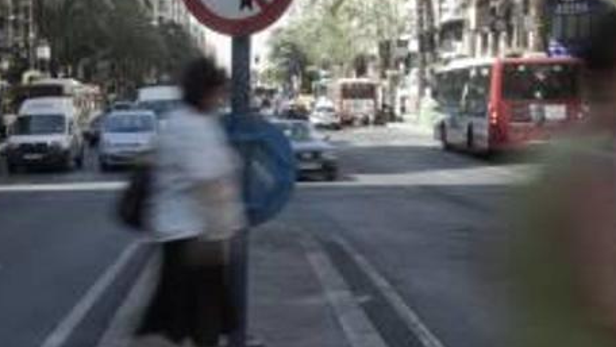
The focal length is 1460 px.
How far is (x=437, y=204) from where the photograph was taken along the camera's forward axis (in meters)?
23.4

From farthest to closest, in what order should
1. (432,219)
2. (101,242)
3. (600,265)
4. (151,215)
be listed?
(432,219) → (101,242) → (151,215) → (600,265)

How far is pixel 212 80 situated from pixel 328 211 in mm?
14892

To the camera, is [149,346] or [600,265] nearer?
[600,265]

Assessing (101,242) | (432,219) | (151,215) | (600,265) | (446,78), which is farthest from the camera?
(446,78)

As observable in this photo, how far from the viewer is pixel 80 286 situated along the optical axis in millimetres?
12830

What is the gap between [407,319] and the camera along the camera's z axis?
35.2ft

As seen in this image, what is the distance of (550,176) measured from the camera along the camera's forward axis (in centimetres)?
341

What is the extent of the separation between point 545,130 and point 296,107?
28.6 meters

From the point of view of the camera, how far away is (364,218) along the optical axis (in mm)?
20785

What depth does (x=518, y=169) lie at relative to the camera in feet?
12.2

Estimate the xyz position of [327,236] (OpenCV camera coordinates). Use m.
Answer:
(0.24, 0.77, 17.79)

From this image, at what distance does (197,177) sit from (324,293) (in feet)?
16.2

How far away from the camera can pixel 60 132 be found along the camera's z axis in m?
37.2

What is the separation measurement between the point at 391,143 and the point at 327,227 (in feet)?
111

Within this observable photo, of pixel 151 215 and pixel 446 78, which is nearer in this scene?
pixel 151 215

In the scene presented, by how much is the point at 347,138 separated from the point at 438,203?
3470 centimetres

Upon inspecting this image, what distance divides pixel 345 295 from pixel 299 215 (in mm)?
9439

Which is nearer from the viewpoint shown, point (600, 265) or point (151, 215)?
point (600, 265)

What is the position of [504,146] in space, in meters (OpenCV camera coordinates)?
(5.08, -0.70, 38.23)

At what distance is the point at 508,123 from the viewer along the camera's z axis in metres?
38.6

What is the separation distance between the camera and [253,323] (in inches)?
400

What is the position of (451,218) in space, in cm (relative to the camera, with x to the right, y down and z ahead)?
(202, 62, 2072)
